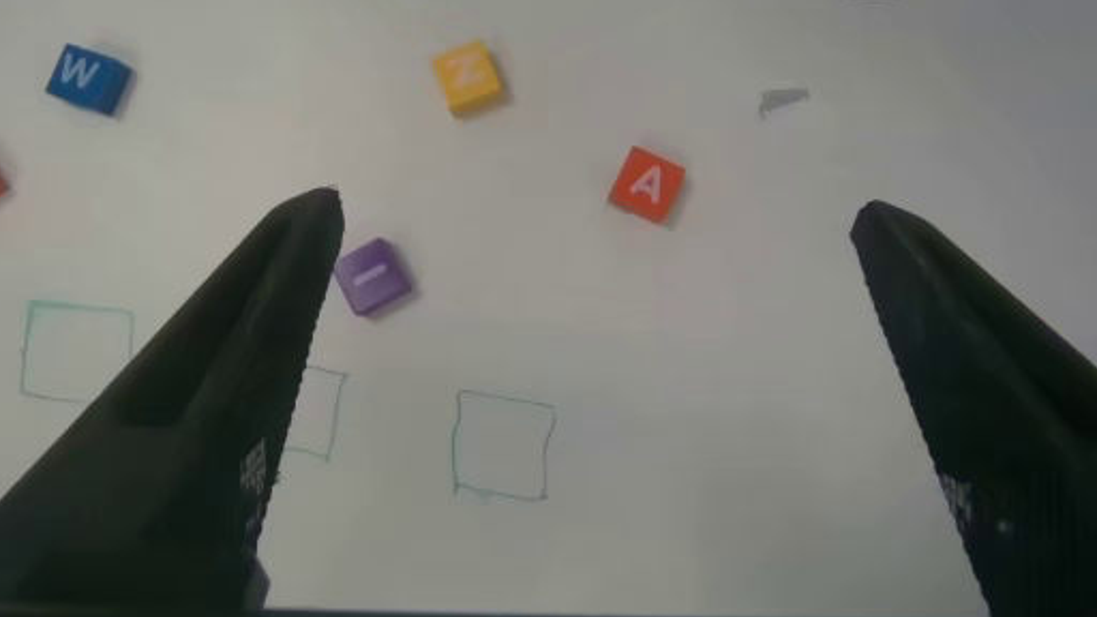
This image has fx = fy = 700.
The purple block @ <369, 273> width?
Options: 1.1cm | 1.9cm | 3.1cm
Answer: 3.1cm
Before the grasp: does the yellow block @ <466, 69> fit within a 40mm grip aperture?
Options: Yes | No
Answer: Yes
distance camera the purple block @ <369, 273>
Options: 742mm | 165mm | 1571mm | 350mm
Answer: 350mm
